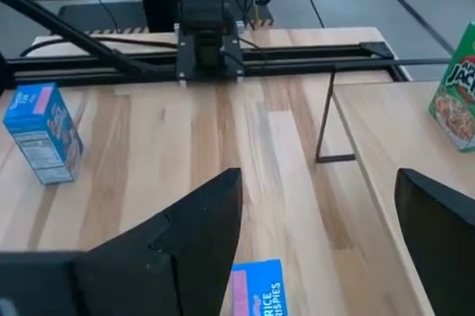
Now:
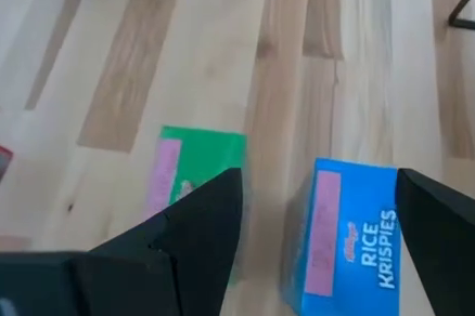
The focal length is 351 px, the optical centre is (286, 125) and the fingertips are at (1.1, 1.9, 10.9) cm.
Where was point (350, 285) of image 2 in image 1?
out of view
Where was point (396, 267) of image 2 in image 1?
[285, 313]
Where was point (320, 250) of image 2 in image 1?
[240, 314]
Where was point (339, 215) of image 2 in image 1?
[248, 293]
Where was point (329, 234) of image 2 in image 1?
[243, 305]
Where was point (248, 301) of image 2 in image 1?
out of view
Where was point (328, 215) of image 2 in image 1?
[241, 294]
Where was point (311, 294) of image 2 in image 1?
out of view
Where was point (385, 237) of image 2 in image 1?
[276, 298]
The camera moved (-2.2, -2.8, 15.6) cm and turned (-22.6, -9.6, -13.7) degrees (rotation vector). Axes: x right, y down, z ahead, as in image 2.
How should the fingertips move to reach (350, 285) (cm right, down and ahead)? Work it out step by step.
In image 1: out of view, so can't triangulate
Depth ≈ 14.8 cm
Right of the camera = (x - centre x) * depth / focal length = (350 - 286) * 14.8 / 351 = 2.7 cm
Down from the camera = (y - centre y) * depth / focal length = (285 - 125) * 14.8 / 351 = 6.7 cm
Offset = (right, down, depth) - fingertips = (2.7, 6.7, 14.8) - (1.1, 1.9, 10.9) = (1.6, 4.8, 3.9) cm
Would the fingertips close on that exact spot? no
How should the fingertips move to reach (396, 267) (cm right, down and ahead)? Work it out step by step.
In image 1: (285, 313)
Lens distortion: small
With the camera's turn undone = (285, 313) rotated by (22.6, 9.6, 13.7) degrees = (317, 162)
Parallax in y = 162 - 267 = -105 px
Pixels from centre = 162 - 125 = 37 px
Depth = (focal length * move down - pixels from centre * move ahead) / parallax = (351 * (-2.8) - 37 * 15.6) / (-105) = (-982.8 - 577.2) / (-105) = -1560 / (-105) = 14.9 cm
Right of the camera = (x - centre x) * depth / focal length = (396 - 286) * 14.9 / 351 = 4.7 cm
Down from the camera = (y - centre y) * depth / focal length = (267 - 125) * 14.9 / 351 = 6.0 cm
Offset = (right, down, depth) - fingertips = (4.7, 6.0, 14.9) - (1.1, 1.9, 10.9) = (3.6, 4.1, 4.0) cm
Would the fingertips close on that exact spot? no
